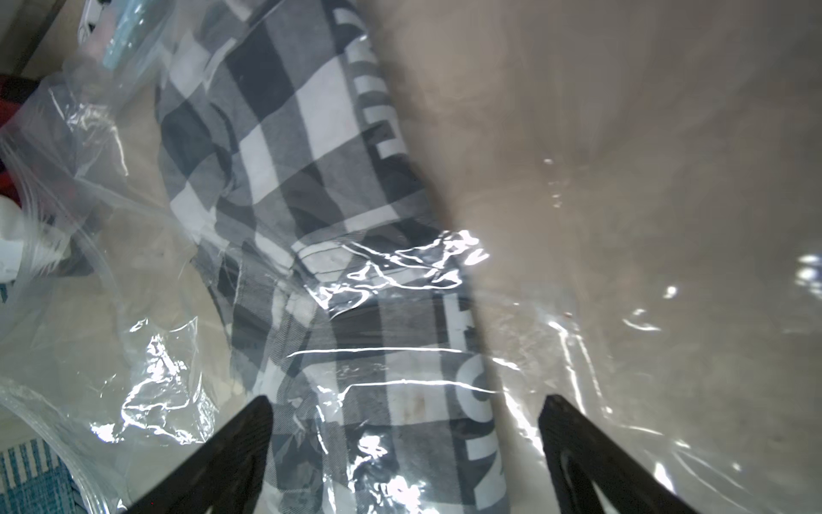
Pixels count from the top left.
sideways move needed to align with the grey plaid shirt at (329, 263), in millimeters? 53 mm to the left, approximately.
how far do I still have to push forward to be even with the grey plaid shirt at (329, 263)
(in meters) Approx. 0.109 m.
